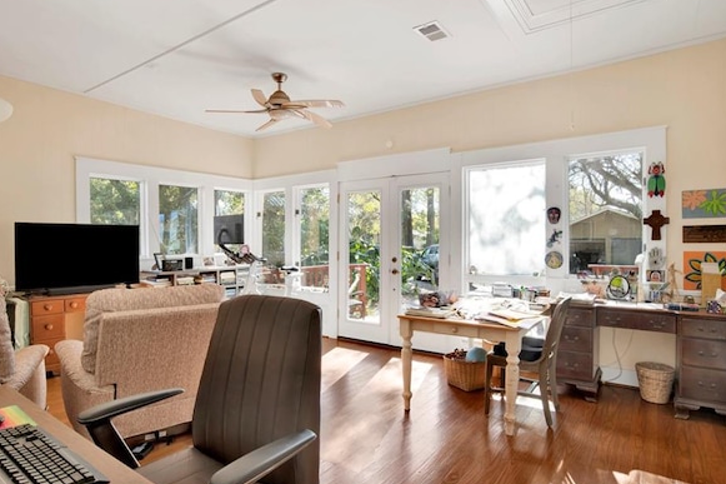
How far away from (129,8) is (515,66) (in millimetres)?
3263

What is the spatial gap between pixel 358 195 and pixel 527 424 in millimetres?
3379

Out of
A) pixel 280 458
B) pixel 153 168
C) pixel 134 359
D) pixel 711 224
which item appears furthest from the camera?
pixel 153 168

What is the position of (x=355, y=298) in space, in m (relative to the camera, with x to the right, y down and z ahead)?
(-0.10, 0.75, 5.58)

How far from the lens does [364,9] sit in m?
3.04

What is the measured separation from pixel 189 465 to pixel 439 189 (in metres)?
3.98

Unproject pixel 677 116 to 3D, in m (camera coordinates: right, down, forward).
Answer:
(2.65, -1.05, 3.64)

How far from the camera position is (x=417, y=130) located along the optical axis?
502 centimetres

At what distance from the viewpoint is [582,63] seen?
156 inches

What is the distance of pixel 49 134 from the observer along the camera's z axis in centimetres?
440

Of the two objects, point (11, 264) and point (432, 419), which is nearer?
point (432, 419)

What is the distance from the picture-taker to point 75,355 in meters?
2.46

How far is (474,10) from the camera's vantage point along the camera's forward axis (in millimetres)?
3064

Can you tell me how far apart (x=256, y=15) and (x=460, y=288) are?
3264 mm

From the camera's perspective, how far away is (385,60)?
12.8 ft

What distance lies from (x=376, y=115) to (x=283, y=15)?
238 centimetres

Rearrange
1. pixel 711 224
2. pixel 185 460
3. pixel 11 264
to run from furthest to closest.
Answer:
1. pixel 11 264
2. pixel 711 224
3. pixel 185 460

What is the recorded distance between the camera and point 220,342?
5.11 ft

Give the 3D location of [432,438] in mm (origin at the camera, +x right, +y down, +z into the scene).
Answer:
(462, 1300, 2794)

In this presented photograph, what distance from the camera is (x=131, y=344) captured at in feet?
7.36

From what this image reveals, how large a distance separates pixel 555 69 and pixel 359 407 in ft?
11.7

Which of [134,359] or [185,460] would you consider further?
[134,359]
